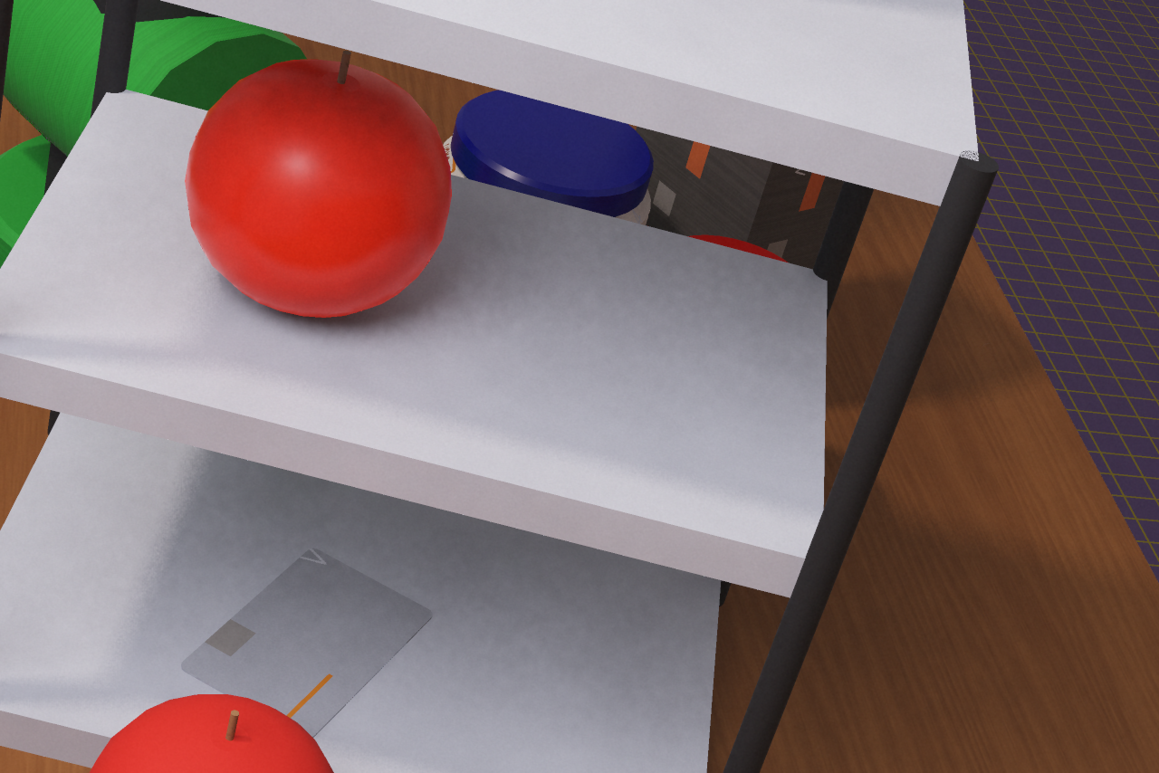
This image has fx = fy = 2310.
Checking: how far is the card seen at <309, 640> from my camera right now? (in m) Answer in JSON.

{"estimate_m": 0.82}

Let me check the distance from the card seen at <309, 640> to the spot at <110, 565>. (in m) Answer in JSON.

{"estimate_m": 0.08}

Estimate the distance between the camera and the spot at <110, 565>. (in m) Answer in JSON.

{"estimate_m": 0.82}

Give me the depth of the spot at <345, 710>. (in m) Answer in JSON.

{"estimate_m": 0.79}

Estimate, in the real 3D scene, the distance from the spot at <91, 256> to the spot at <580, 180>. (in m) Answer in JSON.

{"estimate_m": 0.24}

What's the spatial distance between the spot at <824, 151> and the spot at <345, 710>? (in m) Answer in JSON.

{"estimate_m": 0.29}

